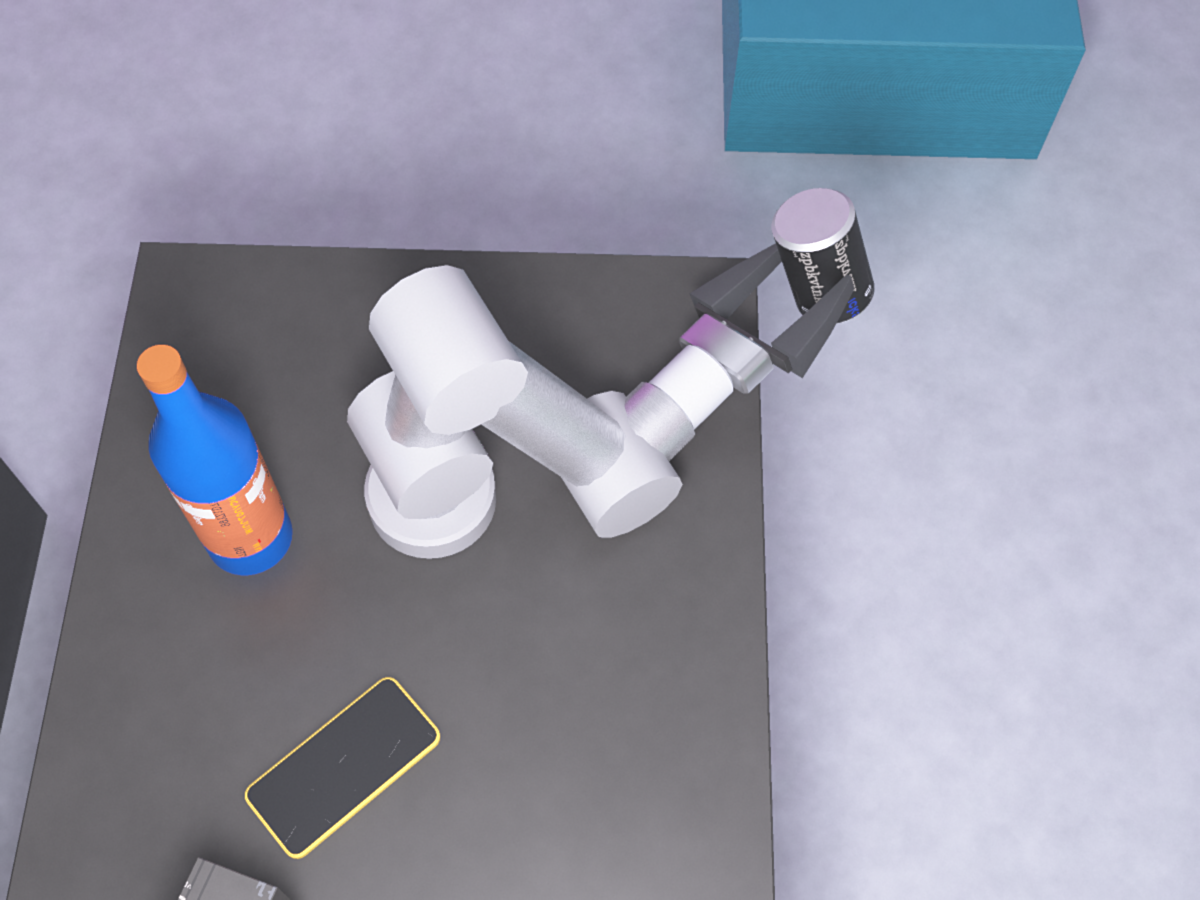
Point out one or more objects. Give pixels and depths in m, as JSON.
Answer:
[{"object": "phone", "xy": [342, 767], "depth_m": 1.166}, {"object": "bottle", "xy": [214, 469], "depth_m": 1.080}]

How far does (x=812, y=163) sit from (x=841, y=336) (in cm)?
32.8

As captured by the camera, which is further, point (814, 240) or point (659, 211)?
point (659, 211)

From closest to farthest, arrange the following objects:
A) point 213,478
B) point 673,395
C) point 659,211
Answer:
point 213,478, point 673,395, point 659,211

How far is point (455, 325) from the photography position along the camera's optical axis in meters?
1.044

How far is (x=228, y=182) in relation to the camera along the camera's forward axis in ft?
7.550

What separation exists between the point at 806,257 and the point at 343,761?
57.8 centimetres

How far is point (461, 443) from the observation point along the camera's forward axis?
1.139 metres

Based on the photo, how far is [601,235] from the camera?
2.262 m

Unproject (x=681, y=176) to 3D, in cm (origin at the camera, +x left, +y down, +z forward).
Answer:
(-13.1, -44.1, 231.5)

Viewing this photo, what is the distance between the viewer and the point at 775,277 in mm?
2230

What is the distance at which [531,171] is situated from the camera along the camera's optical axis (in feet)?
7.602

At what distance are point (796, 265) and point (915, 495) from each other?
0.878 metres

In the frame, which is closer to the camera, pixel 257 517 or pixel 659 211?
pixel 257 517

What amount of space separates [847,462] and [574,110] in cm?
76.1

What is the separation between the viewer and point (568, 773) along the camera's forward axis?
117.4 centimetres

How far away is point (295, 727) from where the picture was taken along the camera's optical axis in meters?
1.189

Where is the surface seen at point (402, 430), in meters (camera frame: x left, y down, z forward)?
(0.154, -0.015, 1.123)
